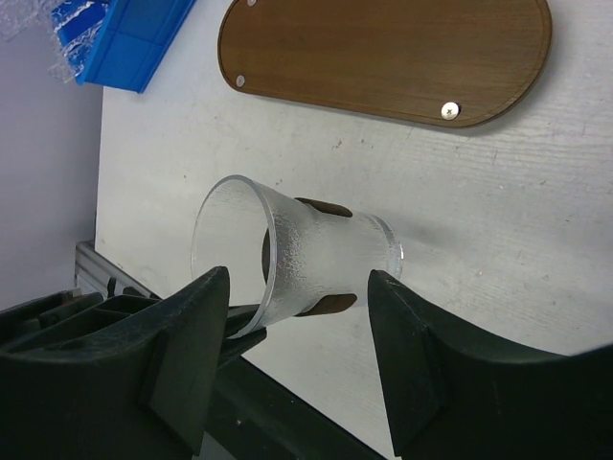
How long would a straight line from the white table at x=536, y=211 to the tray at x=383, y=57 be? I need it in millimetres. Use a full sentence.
The white table at x=536, y=211 and the tray at x=383, y=57 sit about 157 millimetres from each other.
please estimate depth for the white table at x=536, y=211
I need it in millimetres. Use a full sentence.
In camera coordinates, the white table at x=536, y=211 has a depth of 255 millimetres.
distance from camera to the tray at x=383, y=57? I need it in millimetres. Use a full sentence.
The camera sees the tray at x=383, y=57 at a depth of 287 millimetres.
